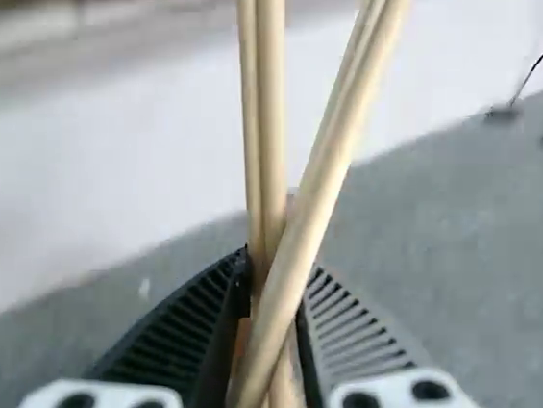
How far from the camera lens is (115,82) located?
0.364 meters

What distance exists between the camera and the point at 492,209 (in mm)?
507

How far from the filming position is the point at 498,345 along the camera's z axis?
0.392 m

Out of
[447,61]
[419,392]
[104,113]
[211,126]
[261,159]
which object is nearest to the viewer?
[419,392]

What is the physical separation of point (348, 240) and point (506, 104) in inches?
13.38

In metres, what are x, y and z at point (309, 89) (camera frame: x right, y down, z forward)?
(0.041, -0.120, 0.455)

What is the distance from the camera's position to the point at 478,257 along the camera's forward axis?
462mm

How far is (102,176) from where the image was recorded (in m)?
0.413

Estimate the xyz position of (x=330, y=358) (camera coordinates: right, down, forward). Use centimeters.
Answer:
(1.2, 3.0, 8.6)

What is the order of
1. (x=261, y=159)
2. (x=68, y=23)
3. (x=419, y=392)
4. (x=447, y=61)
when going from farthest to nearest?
1. (x=447, y=61)
2. (x=68, y=23)
3. (x=261, y=159)
4. (x=419, y=392)

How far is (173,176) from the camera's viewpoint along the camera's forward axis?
1.472 ft

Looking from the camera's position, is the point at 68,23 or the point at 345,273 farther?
the point at 345,273

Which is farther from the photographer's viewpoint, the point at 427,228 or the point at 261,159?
the point at 427,228

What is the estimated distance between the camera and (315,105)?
1.547 feet

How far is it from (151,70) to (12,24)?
105mm

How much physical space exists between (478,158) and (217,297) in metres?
0.546

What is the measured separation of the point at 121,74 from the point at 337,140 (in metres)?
0.308

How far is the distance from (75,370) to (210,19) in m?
0.335

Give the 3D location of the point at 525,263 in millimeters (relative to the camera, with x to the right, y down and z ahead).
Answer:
(264, 61, 452)

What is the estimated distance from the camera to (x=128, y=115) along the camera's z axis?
0.387m

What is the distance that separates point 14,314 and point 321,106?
15.34 inches

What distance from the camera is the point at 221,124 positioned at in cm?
43.5
